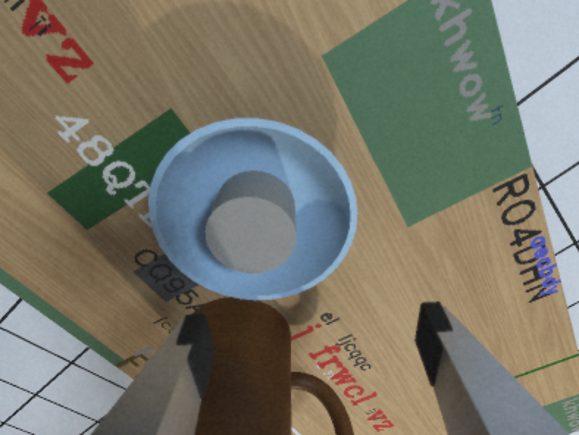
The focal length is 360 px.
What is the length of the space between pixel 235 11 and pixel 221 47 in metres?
0.014

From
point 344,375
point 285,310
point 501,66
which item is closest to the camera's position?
point 501,66

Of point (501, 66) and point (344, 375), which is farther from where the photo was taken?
point (344, 375)

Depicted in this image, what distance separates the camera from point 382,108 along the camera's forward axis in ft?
0.524

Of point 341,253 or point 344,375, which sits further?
point 344,375

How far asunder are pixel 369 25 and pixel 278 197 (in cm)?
7.6

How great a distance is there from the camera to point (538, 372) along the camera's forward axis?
0.812ft

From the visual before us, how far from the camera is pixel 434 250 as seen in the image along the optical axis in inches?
7.71

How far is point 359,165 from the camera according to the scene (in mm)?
172

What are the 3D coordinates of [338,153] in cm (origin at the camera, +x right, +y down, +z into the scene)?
(2.3, -2.9, 17.0)

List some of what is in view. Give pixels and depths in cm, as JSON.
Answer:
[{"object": "cylinder", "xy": [252, 222], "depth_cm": 15.1}, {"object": "mug", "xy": [256, 425], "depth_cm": 14.8}, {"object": "bowl", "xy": [234, 155], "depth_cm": 16.5}]

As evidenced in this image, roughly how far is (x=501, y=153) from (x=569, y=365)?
0.185 metres

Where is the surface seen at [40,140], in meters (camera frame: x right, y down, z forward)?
(-0.108, -0.033, 0.168)

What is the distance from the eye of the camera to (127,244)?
19.4cm

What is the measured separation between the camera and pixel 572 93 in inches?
6.16

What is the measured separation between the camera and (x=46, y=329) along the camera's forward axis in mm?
224

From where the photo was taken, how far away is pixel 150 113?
0.162 meters

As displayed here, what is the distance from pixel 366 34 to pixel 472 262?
0.436 ft
